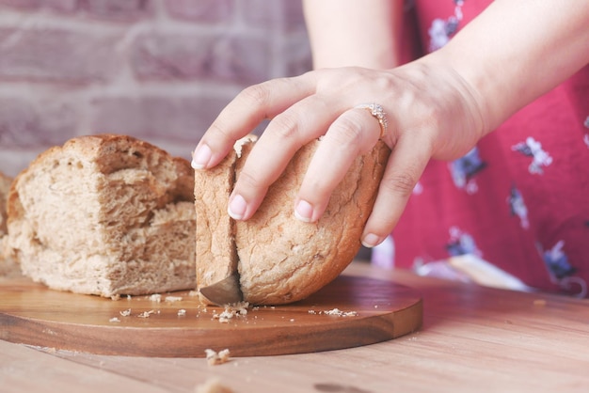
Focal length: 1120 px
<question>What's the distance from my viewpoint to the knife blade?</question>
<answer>628mm from the camera.</answer>
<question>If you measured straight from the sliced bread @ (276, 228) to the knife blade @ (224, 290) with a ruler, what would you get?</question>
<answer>Looks like 46mm.</answer>
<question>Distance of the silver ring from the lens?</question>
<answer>Estimated at 618mm.</answer>
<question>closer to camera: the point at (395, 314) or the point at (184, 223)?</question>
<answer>The point at (395, 314) is closest.</answer>
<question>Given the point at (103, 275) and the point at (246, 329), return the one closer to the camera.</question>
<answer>The point at (246, 329) is the nearer one.</answer>
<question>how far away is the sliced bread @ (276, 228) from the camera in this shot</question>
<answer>I'd say 619mm.</answer>
